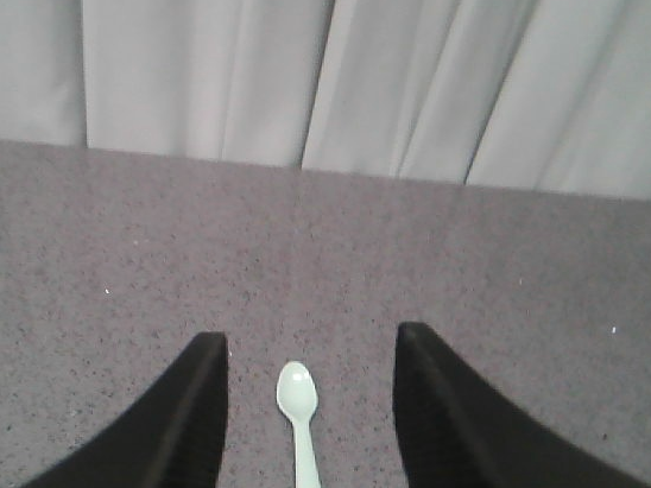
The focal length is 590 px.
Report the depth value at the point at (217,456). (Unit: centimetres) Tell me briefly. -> Along the camera's viewing axis, the point at (217,456) is 10.9 centimetres out.
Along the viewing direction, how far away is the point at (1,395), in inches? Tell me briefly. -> The point at (1,395) sits 17.8 inches from the camera.
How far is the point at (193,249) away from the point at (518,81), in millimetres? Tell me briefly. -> The Euclidean distance from the point at (193,249) to the point at (518,81) measures 436 millimetres.
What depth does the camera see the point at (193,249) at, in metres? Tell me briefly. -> Along the camera's viewing axis, the point at (193,249) is 0.608 metres out.
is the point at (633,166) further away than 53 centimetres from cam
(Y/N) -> Y
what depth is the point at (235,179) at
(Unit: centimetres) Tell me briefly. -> The point at (235,179) has a depth from the camera of 72.2 centimetres.
